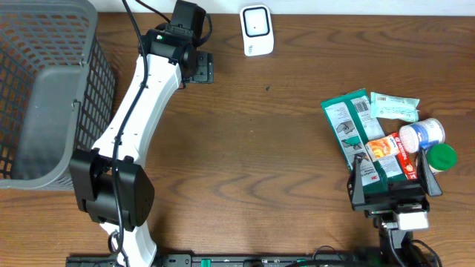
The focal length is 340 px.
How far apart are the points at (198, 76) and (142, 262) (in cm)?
38.7
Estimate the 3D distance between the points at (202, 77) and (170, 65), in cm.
20.8
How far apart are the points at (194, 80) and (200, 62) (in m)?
0.040
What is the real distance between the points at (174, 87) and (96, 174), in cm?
18.0
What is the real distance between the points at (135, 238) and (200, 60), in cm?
37.7
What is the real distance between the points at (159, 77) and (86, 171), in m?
0.171
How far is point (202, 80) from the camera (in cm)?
72.6
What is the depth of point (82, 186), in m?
0.458
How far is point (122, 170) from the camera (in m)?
0.435
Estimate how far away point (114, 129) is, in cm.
46.6
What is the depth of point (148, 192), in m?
0.498
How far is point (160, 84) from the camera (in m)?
0.507
